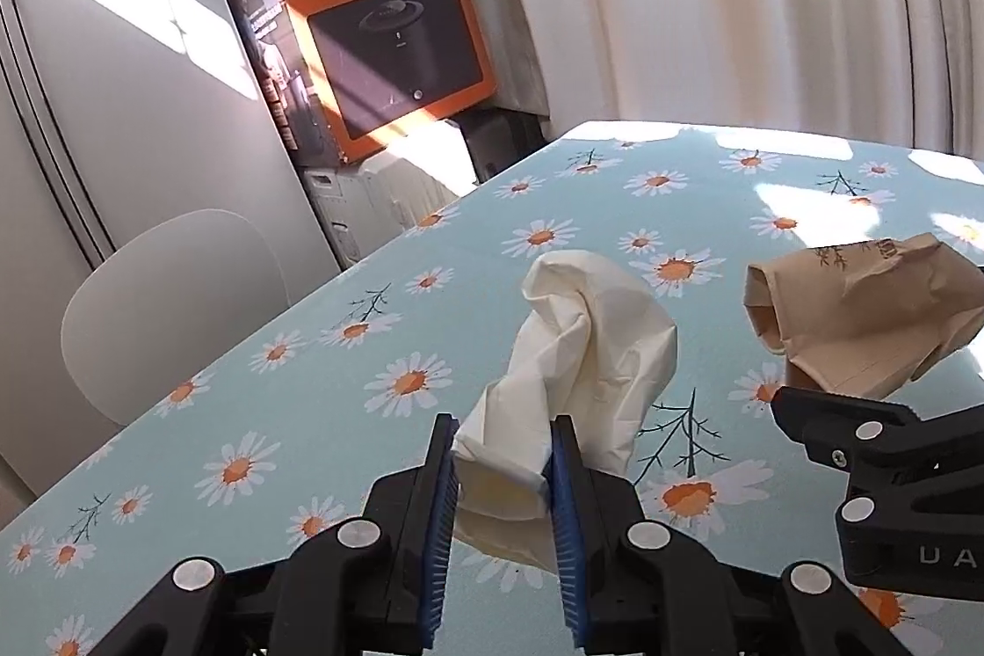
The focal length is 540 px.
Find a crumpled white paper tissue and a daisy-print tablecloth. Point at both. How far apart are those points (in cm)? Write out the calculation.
Crumpled white paper tissue: pixel (572, 360), depth ≈ 12.9 cm
Daisy-print tablecloth: pixel (291, 393), depth ≈ 37.3 cm
Difference across the image ≈ 17.9 cm
Depth difference = 37.3 - 12.9 = 24.4 cm
Distance = √(difference across the image² + depth difference²) = √(17.9² + 24.4²) = 30.3 cm
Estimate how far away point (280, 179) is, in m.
1.18
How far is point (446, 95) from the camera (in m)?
1.13
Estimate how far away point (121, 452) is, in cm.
36.7
